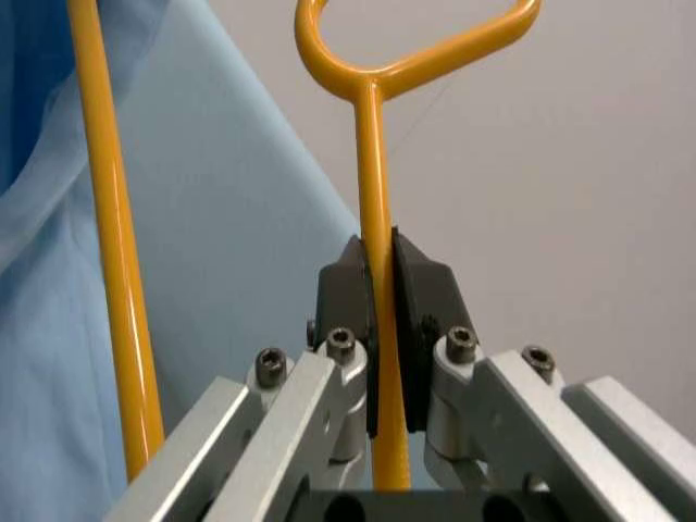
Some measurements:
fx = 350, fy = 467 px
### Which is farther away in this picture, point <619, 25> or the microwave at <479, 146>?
microwave not visible

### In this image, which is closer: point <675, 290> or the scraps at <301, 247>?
scraps not visible

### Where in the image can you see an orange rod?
<376, 261>

